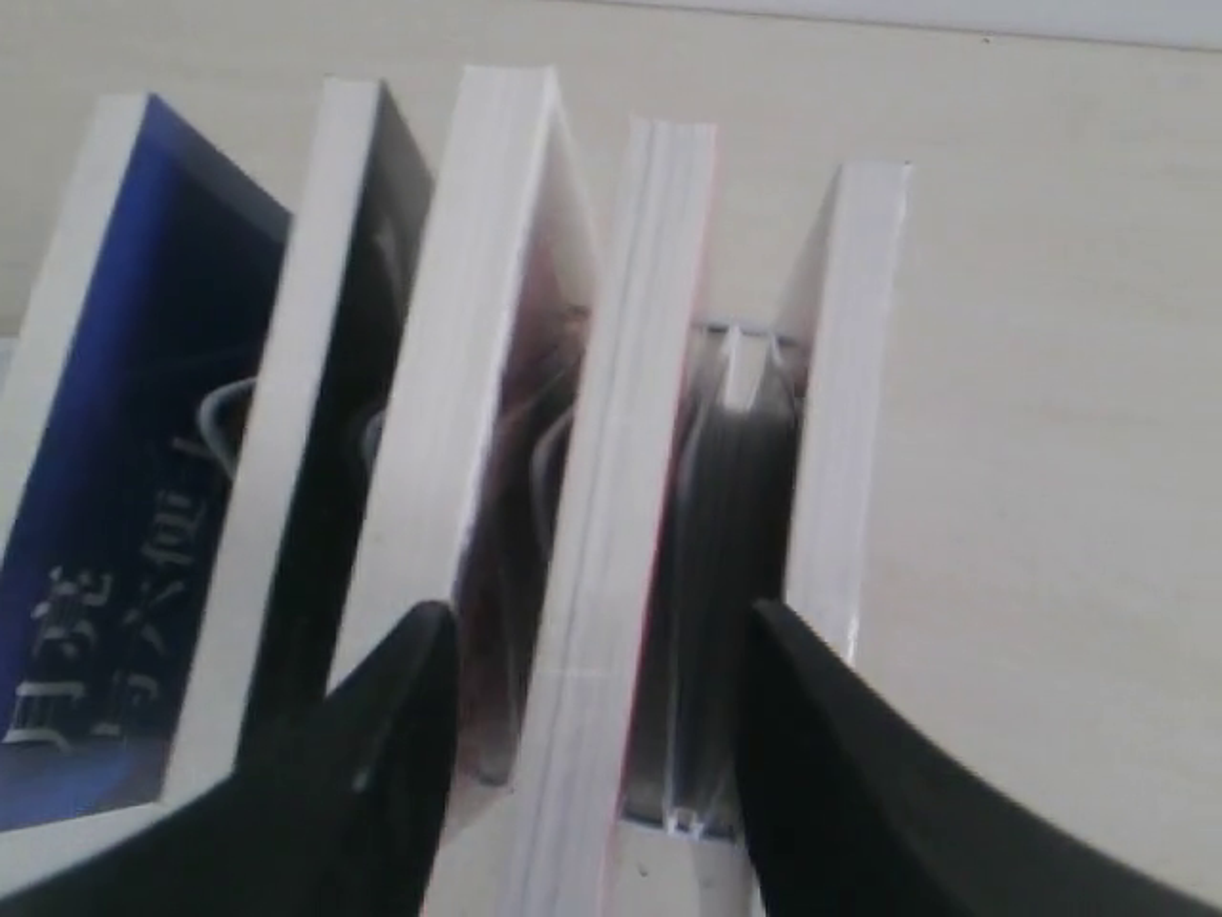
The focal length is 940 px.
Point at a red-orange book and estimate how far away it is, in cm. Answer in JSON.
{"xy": [640, 478], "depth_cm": 15.7}
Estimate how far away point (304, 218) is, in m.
0.178
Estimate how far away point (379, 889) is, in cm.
8.0
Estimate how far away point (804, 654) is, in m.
0.101
